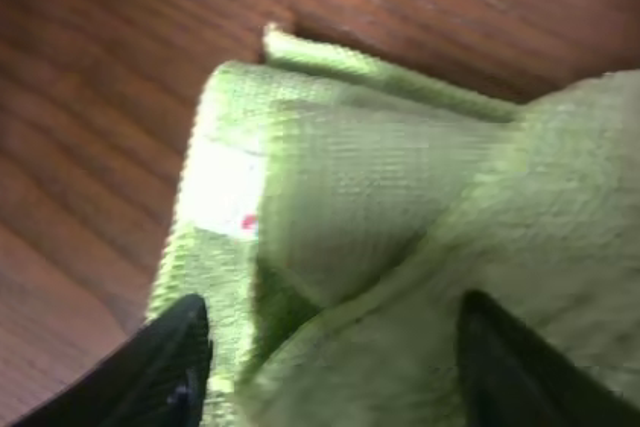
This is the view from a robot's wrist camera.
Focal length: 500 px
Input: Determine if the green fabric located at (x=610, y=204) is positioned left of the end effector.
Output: No.
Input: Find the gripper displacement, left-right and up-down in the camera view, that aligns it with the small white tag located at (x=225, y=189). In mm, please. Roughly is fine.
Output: 25 mm to the left, then 13 mm up.
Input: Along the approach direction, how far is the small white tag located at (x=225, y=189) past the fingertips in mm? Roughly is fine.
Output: Roughly 34 mm.
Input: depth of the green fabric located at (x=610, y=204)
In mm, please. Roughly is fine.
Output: Roughly 101 mm.
